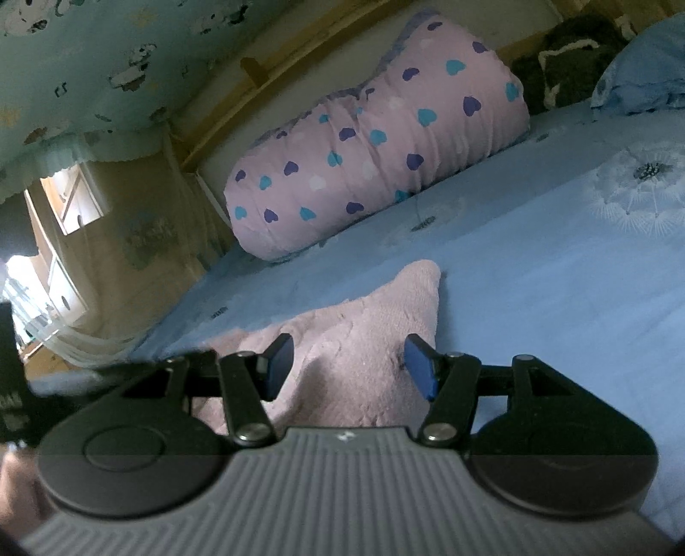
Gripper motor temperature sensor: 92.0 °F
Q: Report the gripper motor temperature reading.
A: 92.0 °F
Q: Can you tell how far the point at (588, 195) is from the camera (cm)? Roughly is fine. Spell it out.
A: Twenty-five centimetres.
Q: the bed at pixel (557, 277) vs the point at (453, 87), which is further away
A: The point at (453, 87).
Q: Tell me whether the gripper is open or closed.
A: Open
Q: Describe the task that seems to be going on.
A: The gripper seems to be handling a fuzzy pink item on a bed.
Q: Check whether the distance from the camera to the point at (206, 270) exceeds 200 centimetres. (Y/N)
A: N.
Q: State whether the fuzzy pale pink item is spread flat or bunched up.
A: The fuzzy pink item is bunched up.
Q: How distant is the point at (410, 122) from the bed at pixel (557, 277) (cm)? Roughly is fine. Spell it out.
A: Fifty-four centimetres.
